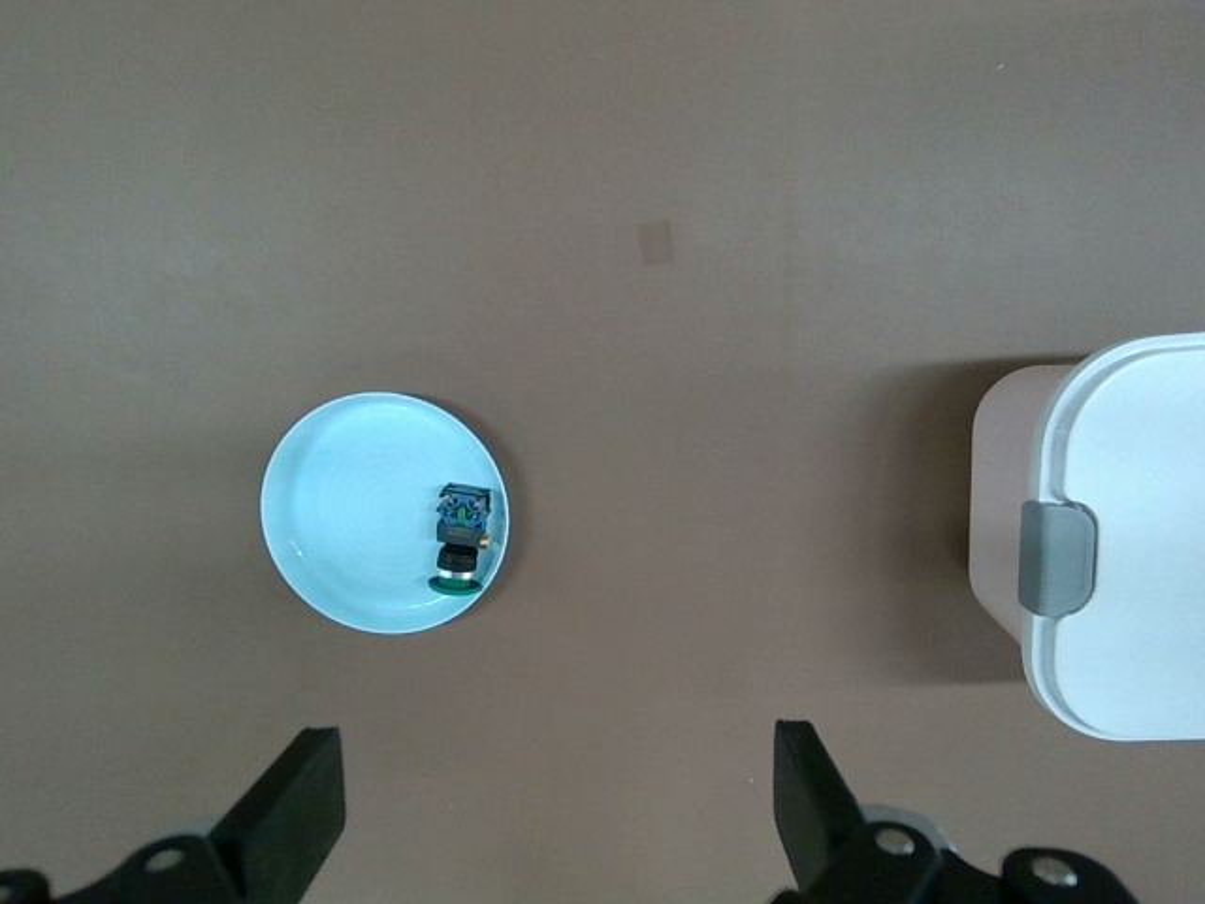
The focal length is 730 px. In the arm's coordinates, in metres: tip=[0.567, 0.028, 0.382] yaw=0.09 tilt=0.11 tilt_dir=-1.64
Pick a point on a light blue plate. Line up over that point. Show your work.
Light blue plate: at (358, 475)
Going straight down, the gripper lands at: (603, 443)
Error right in the image ≈ -0.185 m
Error up in the image ≈ -0.019 m
Image right, in the arm's axes = (cos(yaw), sin(yaw)) = (cos(0.09), sin(0.09)) = (0.996, 0.090)
Image up, in the arm's axes = (-sin(yaw), cos(yaw)) = (-0.090, 0.996)
Move = error right × image right + error up × image up = -0.185 × (0.996, 0.090) + (-0.019) × (-0.090, 0.996) = (-0.183, -0.036) m
New position = tip + move = (0.567, 0.028) + (-0.183, -0.036) = (0.384, -0.008) m
Length of the move = √((-0.183)² + (-0.036)²) = 0.187 m
Lined up before moving (within 0.02 m)? 0.187 ≥ 0.02, so no
